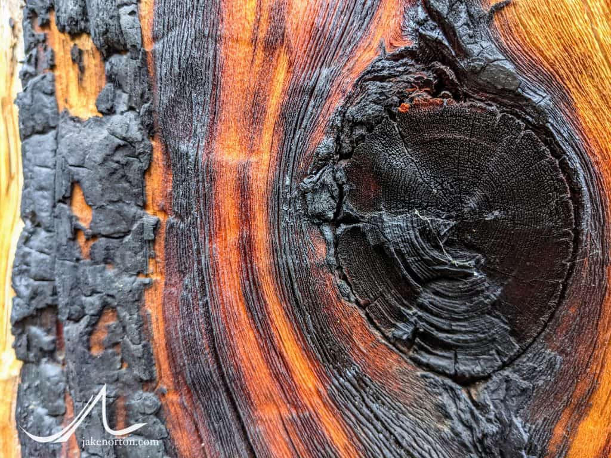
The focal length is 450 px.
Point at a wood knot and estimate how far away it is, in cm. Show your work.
Position in the image: (455, 234)
Edges: (431, 105), (482, 376)
Apparent size = √((482 − 431)² + (376 − 105)²) = 276 px
Real size ≈ 7.5 cm
Depth = focal length × real size / apparent size = 450 × 7.5 / 276 = 12.2 cm
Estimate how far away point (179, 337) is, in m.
0.13
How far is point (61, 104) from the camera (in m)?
0.14
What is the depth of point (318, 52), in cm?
13.3
